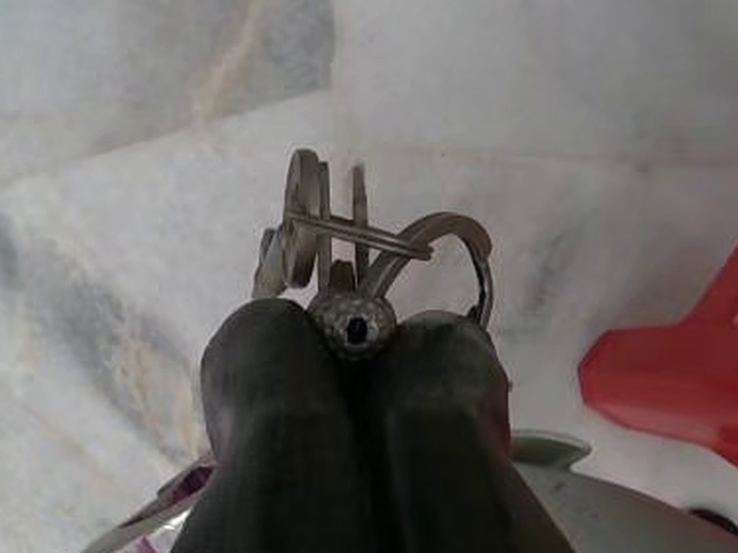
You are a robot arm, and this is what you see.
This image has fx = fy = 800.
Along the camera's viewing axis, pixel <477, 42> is 65.5 centimetres out.
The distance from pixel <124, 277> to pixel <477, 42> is 33.9 centimetres.
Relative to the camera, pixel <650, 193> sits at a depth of 66.1 centimetres.
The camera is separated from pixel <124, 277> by 62.1 centimetres.
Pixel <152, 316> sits 62.1 centimetres from the camera.
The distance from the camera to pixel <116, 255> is 62.1 centimetres.
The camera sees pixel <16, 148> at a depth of 62.0 centimetres.
